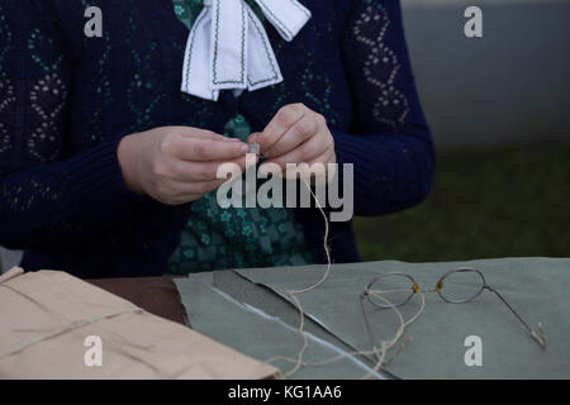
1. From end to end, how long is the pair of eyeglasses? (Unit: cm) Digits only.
17.0
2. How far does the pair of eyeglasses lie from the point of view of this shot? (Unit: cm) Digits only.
104.8
